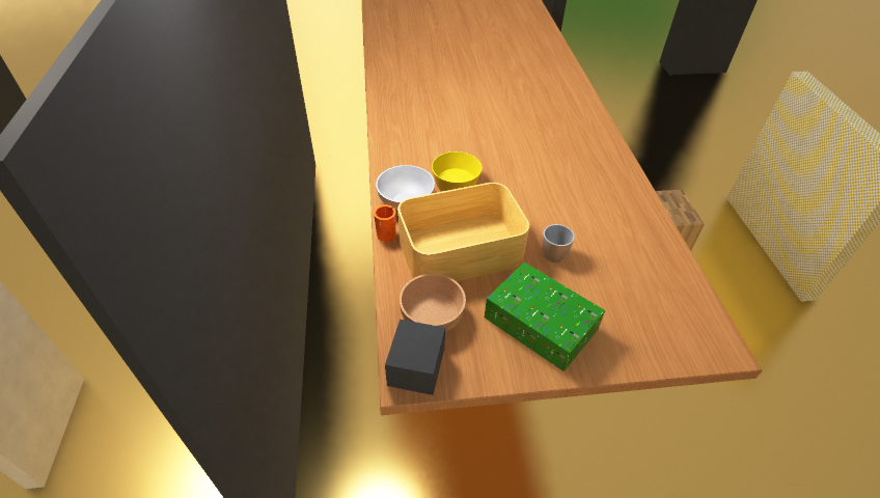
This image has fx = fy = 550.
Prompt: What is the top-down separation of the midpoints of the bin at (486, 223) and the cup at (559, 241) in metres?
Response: 0.206 m.

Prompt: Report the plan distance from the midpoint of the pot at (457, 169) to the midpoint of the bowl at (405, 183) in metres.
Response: 0.144 m.

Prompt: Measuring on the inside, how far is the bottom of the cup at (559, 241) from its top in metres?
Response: 0.059 m.

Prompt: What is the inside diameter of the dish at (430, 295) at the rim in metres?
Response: 0.119 m.

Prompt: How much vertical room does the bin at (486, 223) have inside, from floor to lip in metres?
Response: 0.095 m.

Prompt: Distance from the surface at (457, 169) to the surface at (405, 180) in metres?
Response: 0.146 m.

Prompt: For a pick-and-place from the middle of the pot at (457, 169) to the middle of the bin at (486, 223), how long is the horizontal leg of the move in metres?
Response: 0.227 m.

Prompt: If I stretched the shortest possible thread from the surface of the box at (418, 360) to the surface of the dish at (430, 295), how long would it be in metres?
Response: 0.011 m.

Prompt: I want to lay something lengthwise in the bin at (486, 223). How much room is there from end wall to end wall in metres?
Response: 0.243 m.

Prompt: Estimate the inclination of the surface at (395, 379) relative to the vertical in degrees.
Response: 0°.

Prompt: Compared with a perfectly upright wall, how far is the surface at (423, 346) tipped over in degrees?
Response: 90°.

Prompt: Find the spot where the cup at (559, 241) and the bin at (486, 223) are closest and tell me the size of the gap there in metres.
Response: 0.036 m.

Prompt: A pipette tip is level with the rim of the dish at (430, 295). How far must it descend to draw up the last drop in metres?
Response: 0.044 m.

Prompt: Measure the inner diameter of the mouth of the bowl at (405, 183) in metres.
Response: 0.130 m.

